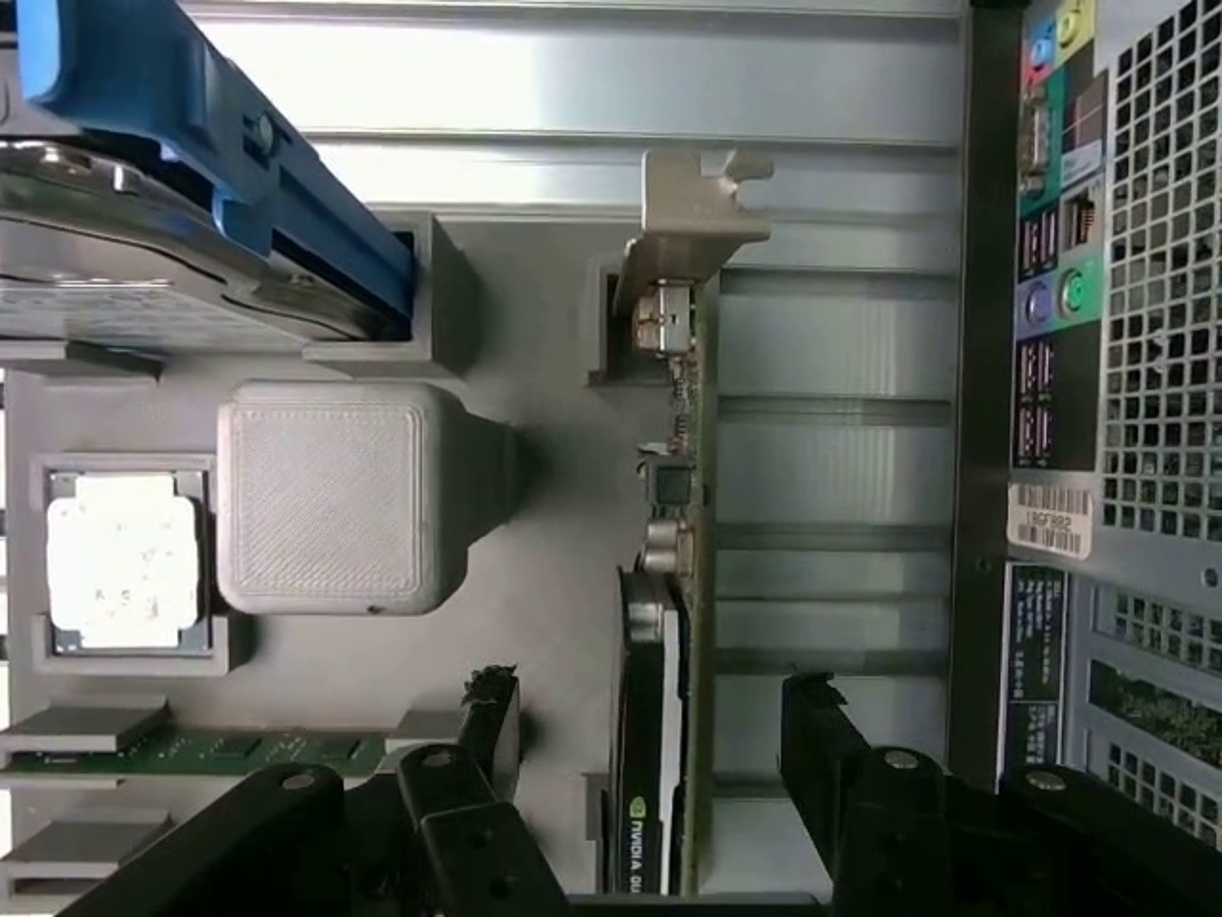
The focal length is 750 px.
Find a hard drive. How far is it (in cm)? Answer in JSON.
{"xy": [117, 251], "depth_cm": 10.8}
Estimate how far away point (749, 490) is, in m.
0.236
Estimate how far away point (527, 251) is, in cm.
22.9
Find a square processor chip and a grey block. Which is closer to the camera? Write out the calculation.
Square processor chip: pixel (125, 556), depth ~ 21.4 cm
Grey block: pixel (346, 499), depth ~ 8.9 cm
Compare the depths: 8.9 < 21.4
Closer: grey block
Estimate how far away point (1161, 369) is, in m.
0.161
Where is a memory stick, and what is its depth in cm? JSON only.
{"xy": [210, 751], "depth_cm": 21.4}
